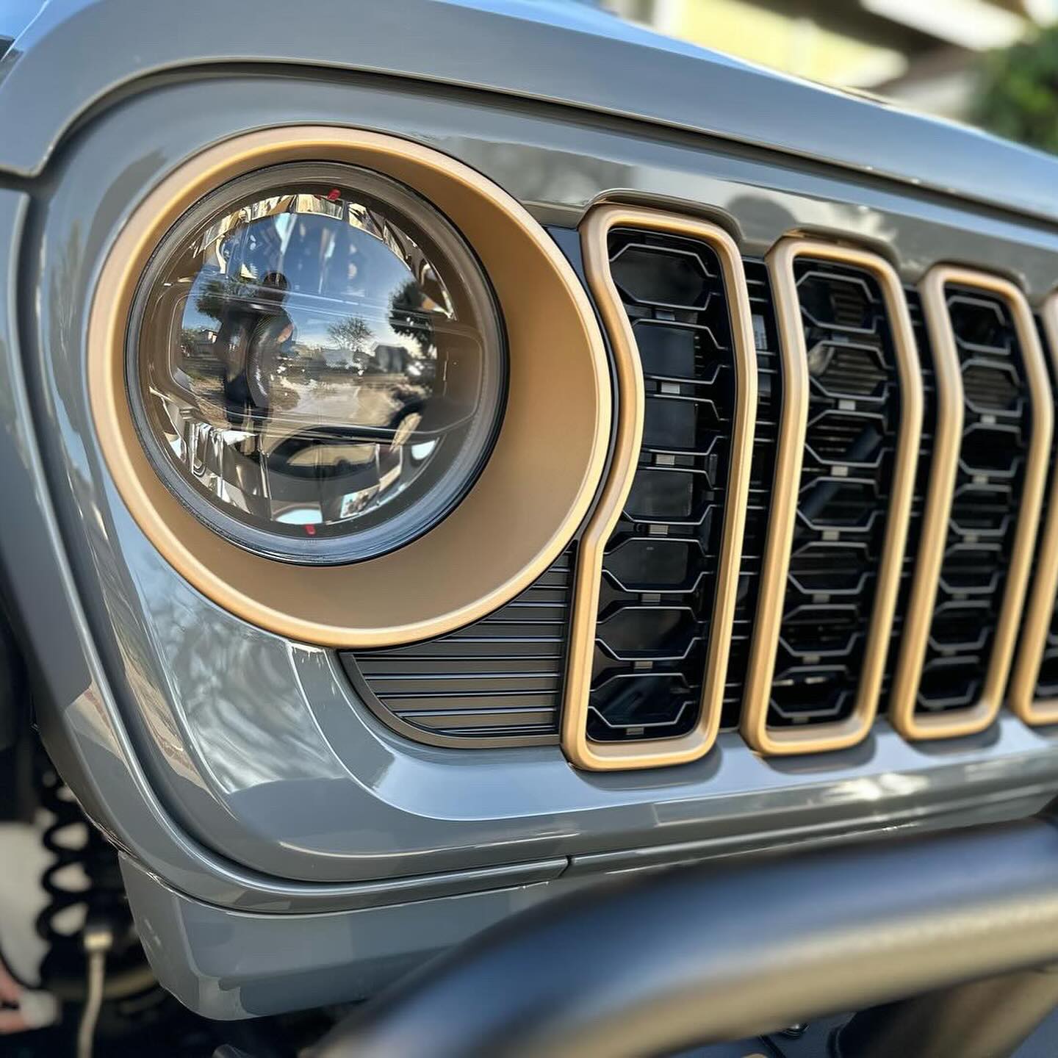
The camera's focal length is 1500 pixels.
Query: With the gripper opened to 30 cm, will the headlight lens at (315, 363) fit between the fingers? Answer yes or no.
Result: Yes.
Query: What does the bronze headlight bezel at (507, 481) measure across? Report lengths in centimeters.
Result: About 24.9 cm.
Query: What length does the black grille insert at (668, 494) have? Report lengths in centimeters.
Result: About 24.4 cm.
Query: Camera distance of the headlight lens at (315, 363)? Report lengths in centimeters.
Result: About 66.6 cm.
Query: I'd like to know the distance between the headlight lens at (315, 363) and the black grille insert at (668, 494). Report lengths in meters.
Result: About 0.186 m.
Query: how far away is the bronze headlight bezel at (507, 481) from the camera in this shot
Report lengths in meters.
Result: About 0.721 m.
